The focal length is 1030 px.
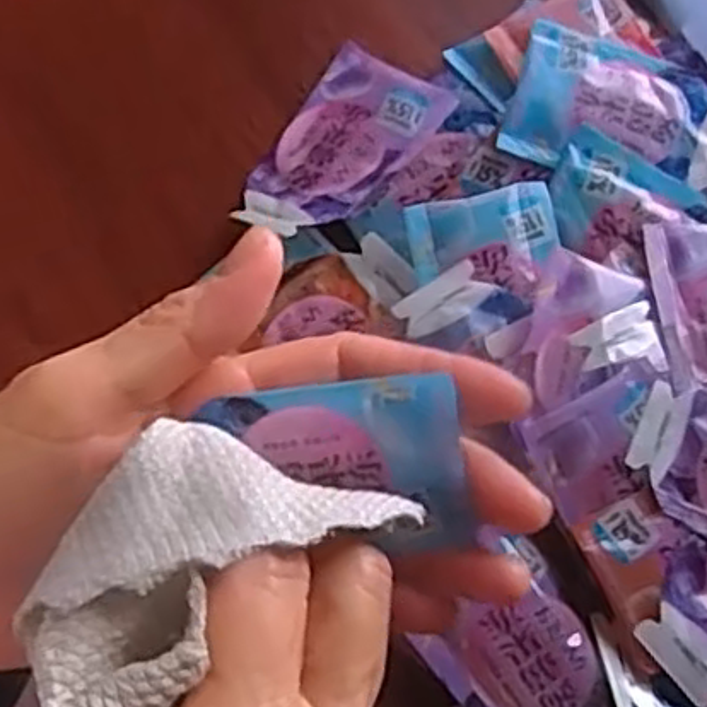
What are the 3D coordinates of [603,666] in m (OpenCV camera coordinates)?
(0.073, 0.091, 0.293)

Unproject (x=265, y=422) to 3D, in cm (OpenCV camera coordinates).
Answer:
(-2.1, 1.7, 24.6)

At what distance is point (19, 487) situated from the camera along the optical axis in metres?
0.232

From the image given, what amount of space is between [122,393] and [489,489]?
0.292ft

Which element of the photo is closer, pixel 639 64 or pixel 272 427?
pixel 272 427

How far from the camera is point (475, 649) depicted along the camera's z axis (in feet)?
0.975

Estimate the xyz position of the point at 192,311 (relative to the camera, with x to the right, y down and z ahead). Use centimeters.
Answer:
(-3.6, -0.9, 23.4)

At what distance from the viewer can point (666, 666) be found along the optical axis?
0.945 ft

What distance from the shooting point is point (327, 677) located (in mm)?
215

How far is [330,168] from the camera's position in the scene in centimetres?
34.9

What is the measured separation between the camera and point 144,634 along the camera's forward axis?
0.710 ft

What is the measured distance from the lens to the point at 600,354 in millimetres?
311

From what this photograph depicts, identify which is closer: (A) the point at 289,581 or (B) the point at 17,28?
(A) the point at 289,581

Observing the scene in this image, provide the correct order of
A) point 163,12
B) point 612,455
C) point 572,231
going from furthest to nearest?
point 163,12 → point 572,231 → point 612,455

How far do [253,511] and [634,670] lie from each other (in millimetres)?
138

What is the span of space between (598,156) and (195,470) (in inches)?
7.23

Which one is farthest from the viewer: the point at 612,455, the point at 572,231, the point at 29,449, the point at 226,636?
the point at 572,231

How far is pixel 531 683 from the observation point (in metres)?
0.294

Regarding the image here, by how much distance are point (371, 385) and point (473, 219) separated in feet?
0.350

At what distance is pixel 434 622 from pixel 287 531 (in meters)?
0.059

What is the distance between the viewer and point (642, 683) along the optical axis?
0.291 metres

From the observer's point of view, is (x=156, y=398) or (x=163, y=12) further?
(x=163, y=12)

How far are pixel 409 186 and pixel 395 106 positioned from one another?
3.1 centimetres
